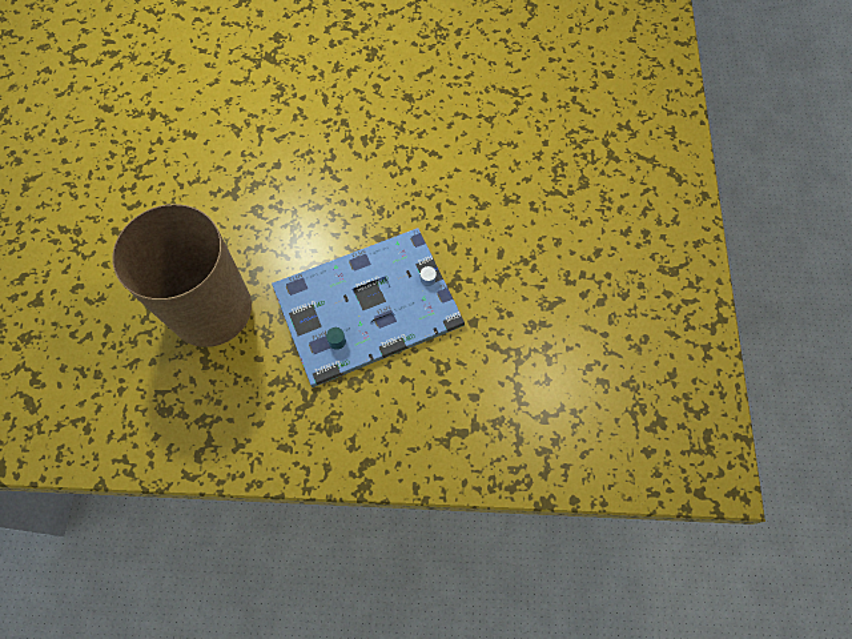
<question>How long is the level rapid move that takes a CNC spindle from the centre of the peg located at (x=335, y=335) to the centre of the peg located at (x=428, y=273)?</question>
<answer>10.8 cm</answer>
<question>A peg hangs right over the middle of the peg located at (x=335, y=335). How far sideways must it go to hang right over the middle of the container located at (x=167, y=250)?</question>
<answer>13.1 cm</answer>
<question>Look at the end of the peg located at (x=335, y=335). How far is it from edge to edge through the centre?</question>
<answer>1.6 cm</answer>
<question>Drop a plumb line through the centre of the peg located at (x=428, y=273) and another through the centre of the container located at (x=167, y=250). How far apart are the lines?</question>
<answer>21.4 cm</answer>
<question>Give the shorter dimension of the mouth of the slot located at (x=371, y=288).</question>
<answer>1.4 cm</answer>
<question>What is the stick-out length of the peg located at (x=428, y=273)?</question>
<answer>1.3 cm</answer>
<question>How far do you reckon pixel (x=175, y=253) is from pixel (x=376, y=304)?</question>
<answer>19.1 cm</answer>
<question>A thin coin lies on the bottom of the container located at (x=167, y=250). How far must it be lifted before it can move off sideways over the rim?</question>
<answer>11.7 cm</answer>
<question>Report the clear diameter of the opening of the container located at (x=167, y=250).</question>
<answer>8.5 cm</answer>
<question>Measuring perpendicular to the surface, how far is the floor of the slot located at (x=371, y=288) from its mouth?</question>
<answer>0.5 cm</answer>
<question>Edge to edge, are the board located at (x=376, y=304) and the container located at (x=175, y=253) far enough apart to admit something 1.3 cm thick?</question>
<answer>yes</answer>
